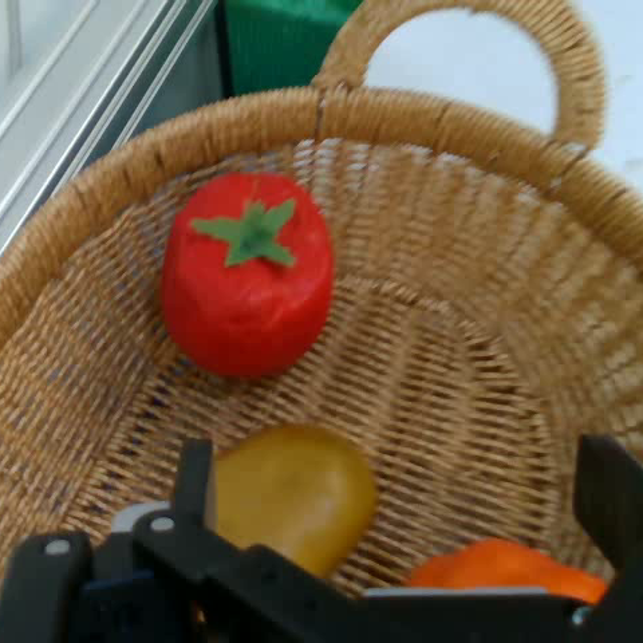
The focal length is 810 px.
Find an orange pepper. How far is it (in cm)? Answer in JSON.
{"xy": [496, 572], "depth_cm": 23.0}
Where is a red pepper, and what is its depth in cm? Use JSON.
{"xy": [245, 271], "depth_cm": 28.5}
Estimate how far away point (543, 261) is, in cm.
32.6
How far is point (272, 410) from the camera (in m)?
0.328
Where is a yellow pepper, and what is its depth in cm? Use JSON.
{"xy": [294, 493], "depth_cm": 25.4}
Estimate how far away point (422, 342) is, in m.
0.338
